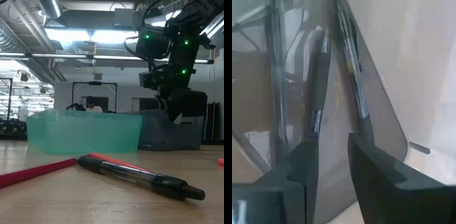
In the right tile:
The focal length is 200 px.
Operator: What margin of depth does the spot at (x=387, y=20) have over the spot at (x=387, y=207)?
Options: 5.5 cm | 21.7 cm | 10.9 cm
Robot: 10.9 cm
Operator: How far away does the thin black pen located at (x=318, y=93) sit from the point where this was shot?
Options: 51.7 cm | 15.6 cm | 34.7 cm | 23.2 cm
Robot: 15.6 cm
Operator: Does the spot at (x=339, y=206) fall at a range of less than 40 cm from the camera?
Options: No | Yes
Robot: Yes
Operator: What is the depth value of the spot at (x=284, y=10)?
Options: 13.1 cm | 7.2 cm
Robot: 13.1 cm
Operator: camera to the spot at (x=405, y=55) distance pls
Options: 19.1 cm | 8.9 cm | 4.1 cm | 41.2 cm
Robot: 19.1 cm
